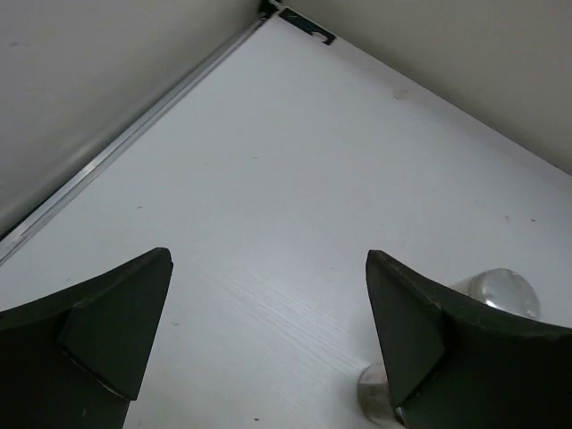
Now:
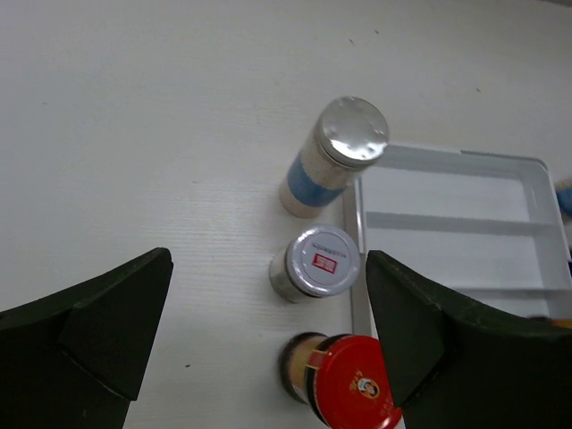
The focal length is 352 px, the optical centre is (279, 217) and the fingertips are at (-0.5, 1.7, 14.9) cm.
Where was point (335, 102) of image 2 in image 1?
[499, 270]
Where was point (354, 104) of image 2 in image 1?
[515, 279]
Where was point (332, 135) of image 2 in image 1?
[489, 296]
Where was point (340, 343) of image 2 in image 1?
out of view
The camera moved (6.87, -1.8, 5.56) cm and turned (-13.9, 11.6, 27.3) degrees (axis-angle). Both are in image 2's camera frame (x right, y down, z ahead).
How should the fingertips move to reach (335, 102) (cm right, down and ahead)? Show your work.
Match in image 1: (499, 270)
Lens distortion: small
With the camera's turn undone = (499, 270) rotated by (13.9, -11.6, -27.3) degrees = (397, 103)
Parallax in x = 397 - 335 = 62 px
Pixels from centre = 397 - 279 = 118 px
Depth = (focal length * move right - pixels from centre * move ahead) / parallax = (352 * 6.87 - 118 * 5.56) / 62 = (2418.24 - 656.08) / 62 = 1762.16 / 62 = 28.4 cm
Right of the camera = (x - centre x) * depth / focal length = (335 - 279) * 28.4 / 352 = 4.5 cm
Down from the camera = (y - centre y) * depth / focal length = (102 - 217) * 28.4 / 352 = -9.3 cm
From the fingertips = (right, down, depth) - fingertips = (4.5, -9.3, 28.4) - (-0.5, 1.7, 14.9) = (5.0, -11.0, 13.5) cm
Would the fingertips close on that exact spot? no
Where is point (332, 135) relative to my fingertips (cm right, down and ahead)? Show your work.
Match in image 1: (489, 296)
Lens distortion: small
With the camera's turn undone = (489, 296) rotated by (13.9, -11.6, -27.3) degrees = (397, 129)
Parallax in x = 397 - 332 = 65 px
Pixels from centre = 397 - 279 = 118 px
Depth = (focal length * move right - pixels from centre * move ahead) / parallax = (352 * 6.87 - 118 * 5.56) / 65 = (2418.24 - 656.08) / 65 = 1762.16 / 65 = 27.1 cm
Right of the camera = (x - centre x) * depth / focal length = (332 - 279) * 27.1 / 352 = 4.1 cm
Down from the camera = (y - centre y) * depth / focal length = (135 - 217) * 27.1 / 352 = -6.3 cm
From the fingertips = (right, down, depth) - fingertips = (4.1, -6.3, 27.1) - (-0.5, 1.7, 14.9) = (4.6, -8.0, 12.2) cm
Would the fingertips close on that exact spot? no
